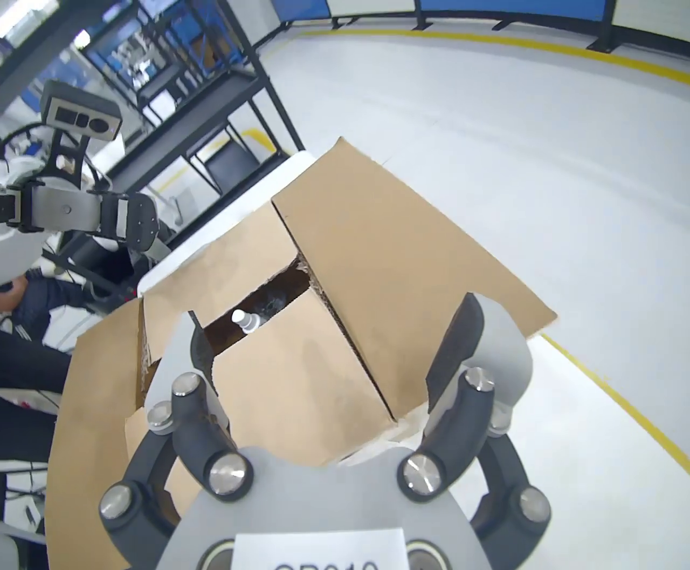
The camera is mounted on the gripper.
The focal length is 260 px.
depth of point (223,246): 0.331m
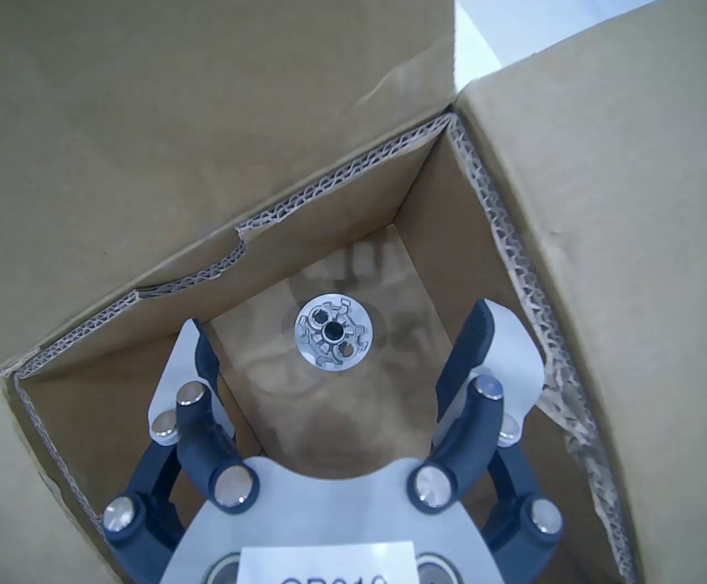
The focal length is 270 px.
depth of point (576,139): 0.088m
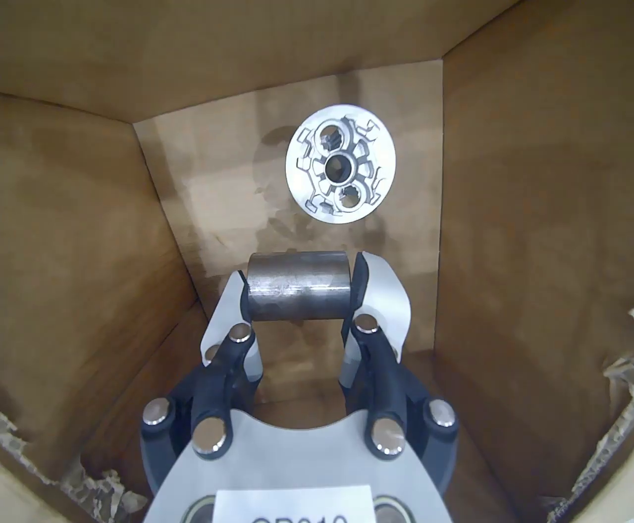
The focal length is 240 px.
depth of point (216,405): 0.065m
